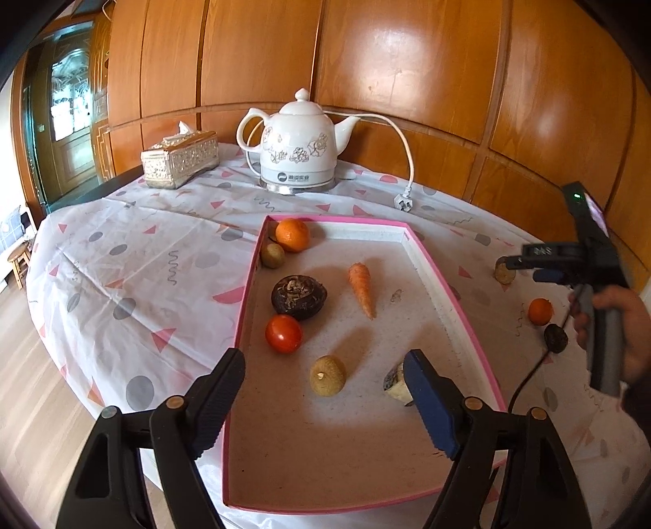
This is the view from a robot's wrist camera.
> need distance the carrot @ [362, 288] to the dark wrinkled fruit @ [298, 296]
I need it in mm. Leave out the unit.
64
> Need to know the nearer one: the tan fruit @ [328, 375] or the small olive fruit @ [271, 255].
tan fruit
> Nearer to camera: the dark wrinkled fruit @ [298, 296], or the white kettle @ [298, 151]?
dark wrinkled fruit
